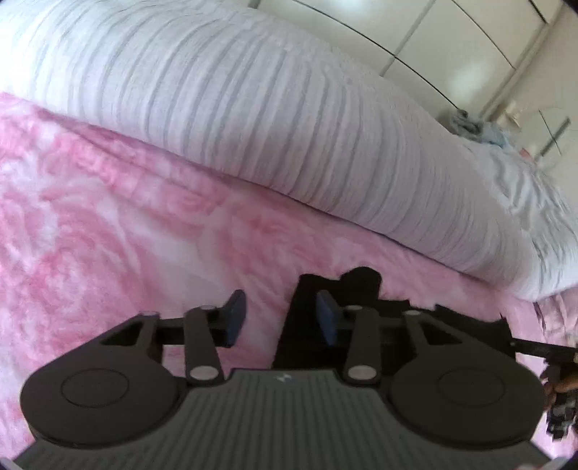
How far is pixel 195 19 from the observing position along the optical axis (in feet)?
0.636

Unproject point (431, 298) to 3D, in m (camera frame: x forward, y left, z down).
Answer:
(0.258, -0.163, 0.074)

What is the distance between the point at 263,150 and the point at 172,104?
8.6 centimetres

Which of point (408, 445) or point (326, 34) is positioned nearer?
point (408, 445)

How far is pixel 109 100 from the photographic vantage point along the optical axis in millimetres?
179

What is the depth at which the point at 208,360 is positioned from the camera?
0.217 feet

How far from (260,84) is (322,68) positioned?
0.257 feet

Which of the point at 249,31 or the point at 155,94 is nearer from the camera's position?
the point at 155,94

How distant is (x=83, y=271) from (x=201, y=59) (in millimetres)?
182

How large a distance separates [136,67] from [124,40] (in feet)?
0.117

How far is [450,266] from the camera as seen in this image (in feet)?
1.028

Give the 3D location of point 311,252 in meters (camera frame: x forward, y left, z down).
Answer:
(0.219, -0.023, 0.018)

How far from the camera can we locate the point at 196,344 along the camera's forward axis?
0.074 meters

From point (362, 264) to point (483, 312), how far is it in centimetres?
24.8

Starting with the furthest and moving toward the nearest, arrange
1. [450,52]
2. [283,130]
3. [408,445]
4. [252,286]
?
1. [450,52]
2. [283,130]
3. [252,286]
4. [408,445]

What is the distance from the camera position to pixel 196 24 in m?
0.190

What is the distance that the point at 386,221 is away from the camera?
0.866ft

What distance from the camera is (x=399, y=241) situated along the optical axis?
0.283 m

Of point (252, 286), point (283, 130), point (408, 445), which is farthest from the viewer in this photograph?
point (283, 130)

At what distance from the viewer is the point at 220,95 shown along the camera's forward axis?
19.1cm

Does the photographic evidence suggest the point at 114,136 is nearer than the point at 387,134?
Yes

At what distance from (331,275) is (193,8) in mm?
319

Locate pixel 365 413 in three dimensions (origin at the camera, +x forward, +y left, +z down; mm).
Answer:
(46, -18, 39)
